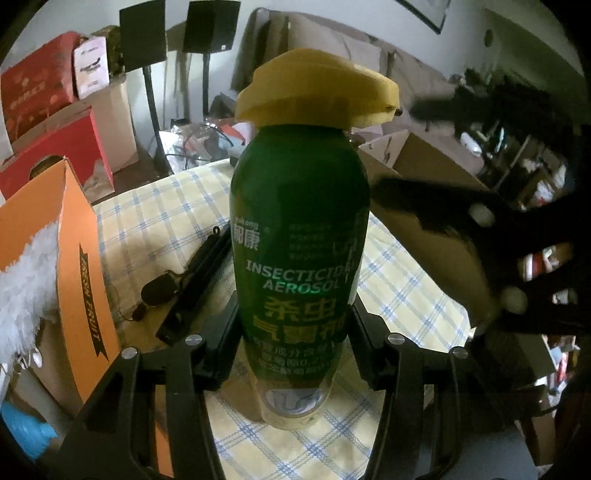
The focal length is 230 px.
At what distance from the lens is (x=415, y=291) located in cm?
23.4

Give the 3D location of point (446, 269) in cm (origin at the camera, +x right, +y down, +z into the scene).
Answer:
(22.3, 4.6, 27.8)

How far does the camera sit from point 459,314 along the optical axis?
0.725 feet

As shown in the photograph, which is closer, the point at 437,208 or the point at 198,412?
the point at 198,412

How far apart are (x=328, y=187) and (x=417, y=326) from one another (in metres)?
0.217

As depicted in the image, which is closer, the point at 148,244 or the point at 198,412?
the point at 198,412

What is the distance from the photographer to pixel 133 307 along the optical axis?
16.8 cm

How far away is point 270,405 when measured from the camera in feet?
0.327

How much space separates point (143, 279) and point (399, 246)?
0.985 ft

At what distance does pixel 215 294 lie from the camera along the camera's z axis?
0.195m

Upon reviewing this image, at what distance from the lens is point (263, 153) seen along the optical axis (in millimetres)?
68

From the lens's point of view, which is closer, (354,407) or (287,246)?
(287,246)

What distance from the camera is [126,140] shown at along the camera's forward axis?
0.470 m

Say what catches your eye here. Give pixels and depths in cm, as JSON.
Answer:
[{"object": "chequered tablecloth", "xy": [155, 214], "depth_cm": 23.5}, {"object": "open cardboard box", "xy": [424, 173], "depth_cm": 45.7}, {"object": "dark long-handled brush", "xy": [195, 280], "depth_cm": 18.5}, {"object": "green insecticide aerosol can", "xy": [299, 236], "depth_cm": 6.9}, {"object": "yellow cap", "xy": [317, 88], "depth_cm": 5.6}]

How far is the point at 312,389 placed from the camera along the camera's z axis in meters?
0.094

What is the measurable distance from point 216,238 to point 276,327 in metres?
0.161

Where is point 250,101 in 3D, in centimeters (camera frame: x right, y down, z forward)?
(-1.4, -4.6, 6.6)

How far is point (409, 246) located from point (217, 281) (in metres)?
0.267
